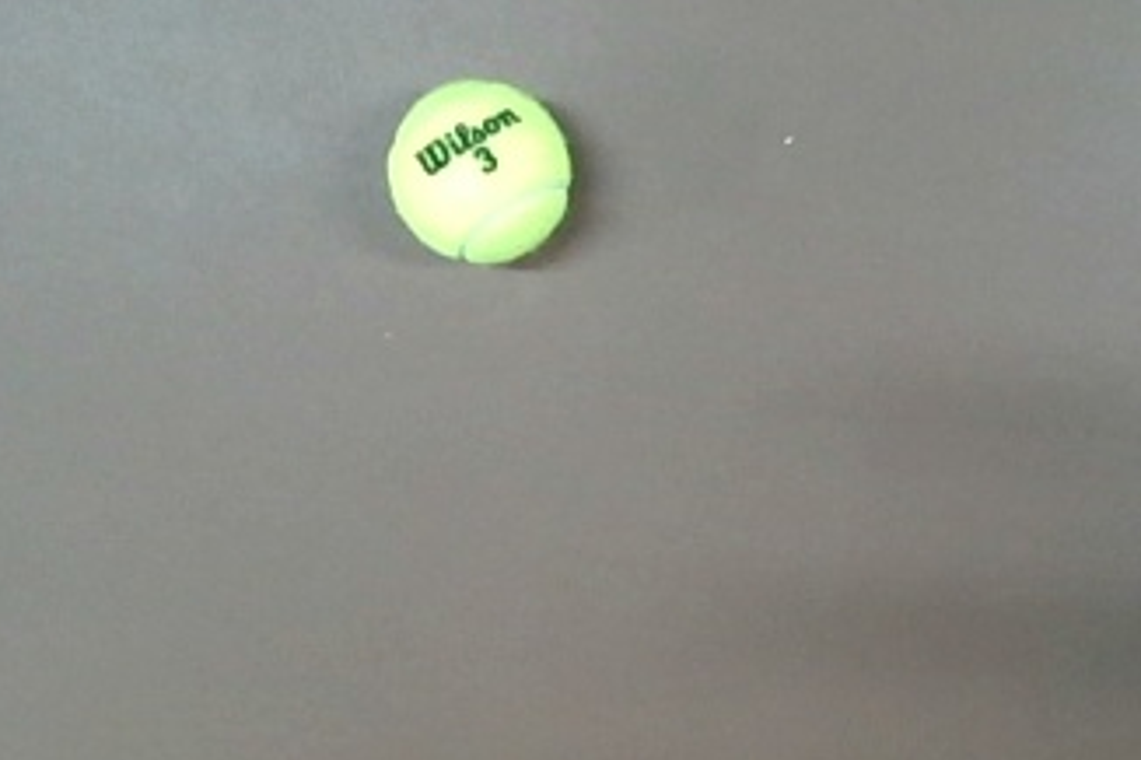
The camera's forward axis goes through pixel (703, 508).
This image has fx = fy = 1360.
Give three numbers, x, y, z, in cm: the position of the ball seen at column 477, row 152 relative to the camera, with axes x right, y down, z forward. [-8.2, -13.0, 49.3]
